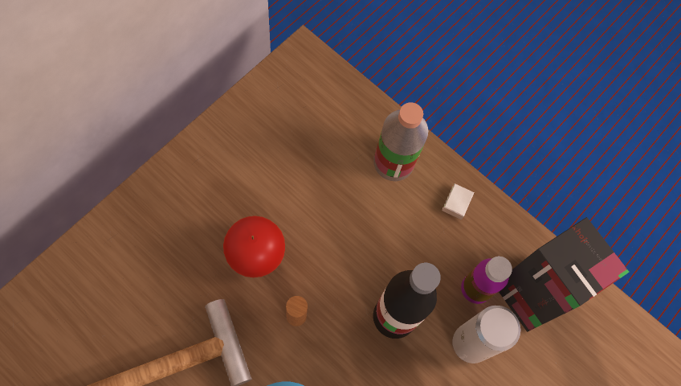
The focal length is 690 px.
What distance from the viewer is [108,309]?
2.982 ft

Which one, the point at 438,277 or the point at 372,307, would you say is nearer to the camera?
the point at 438,277

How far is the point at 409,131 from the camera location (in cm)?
87.7

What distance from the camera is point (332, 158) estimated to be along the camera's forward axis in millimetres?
1006

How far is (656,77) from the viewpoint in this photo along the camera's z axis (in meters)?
2.19

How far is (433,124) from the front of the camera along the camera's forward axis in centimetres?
207.7

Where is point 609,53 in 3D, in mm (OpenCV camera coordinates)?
(867, -448, 2208)

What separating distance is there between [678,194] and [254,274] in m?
1.62

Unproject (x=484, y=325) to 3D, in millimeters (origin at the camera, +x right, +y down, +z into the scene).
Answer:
(168, 154, 800)

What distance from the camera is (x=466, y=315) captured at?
0.94 m

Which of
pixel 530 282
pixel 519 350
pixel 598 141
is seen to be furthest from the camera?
pixel 598 141

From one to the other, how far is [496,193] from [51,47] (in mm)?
625

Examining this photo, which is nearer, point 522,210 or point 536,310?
point 536,310

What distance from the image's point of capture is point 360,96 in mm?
1044

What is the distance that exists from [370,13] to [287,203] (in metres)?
1.37

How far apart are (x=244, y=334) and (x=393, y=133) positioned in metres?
0.33

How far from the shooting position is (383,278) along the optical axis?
3.111 ft

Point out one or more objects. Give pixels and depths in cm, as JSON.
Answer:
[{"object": "bottle", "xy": [486, 279], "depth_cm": 86.0}, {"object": "box", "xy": [561, 275], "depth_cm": 77.4}, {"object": "can", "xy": [487, 334], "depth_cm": 79.6}]
